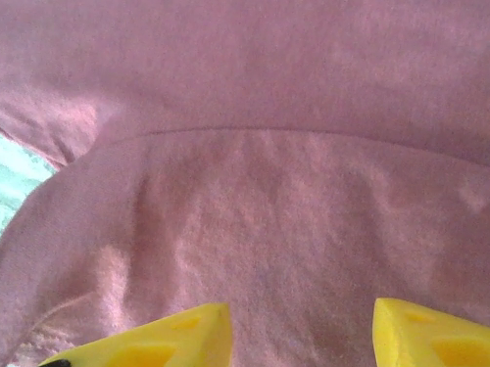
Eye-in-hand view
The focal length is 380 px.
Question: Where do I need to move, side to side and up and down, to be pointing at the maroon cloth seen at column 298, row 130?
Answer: Left 1 millimeter and up 38 millimeters.

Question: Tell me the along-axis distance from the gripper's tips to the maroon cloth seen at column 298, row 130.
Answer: 30 millimeters.

